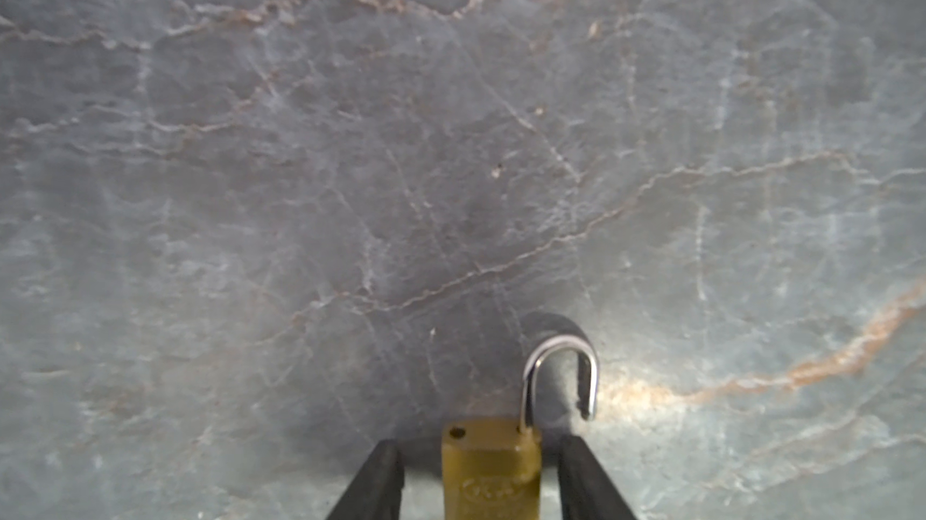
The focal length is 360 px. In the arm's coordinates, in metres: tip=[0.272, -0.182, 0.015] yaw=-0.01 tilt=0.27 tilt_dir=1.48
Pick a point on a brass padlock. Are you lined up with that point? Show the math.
Brass padlock: at (491, 482)
Where the gripper would land: (470, 464)
Offset right in the image: about 0.005 m
Offset up in the image: about -0.001 m
Image right, in the arm's axes = (cos(yaw), sin(yaw)) = (cos(-0.01), sin(-0.01)) = (1.000, -0.010)
Image up, in the arm's axes = (-sin(yaw), cos(yaw)) = (0.010, 1.000)
Move = offset right * image right + offset up * image up = 0.005 * (1.000, -0.010) + (-0.001) * (0.010, 1.000) = (0.005, -0.001) m
New position = tip + move = (0.272, -0.182) + (0.005, -0.001) = (0.277, -0.183) m
Distance to move = sqrt(0.005^2 + (-0.001)^2) = 0.005 m
Lined up (within 0.02 m)? 0.005 < 0.02, so yes
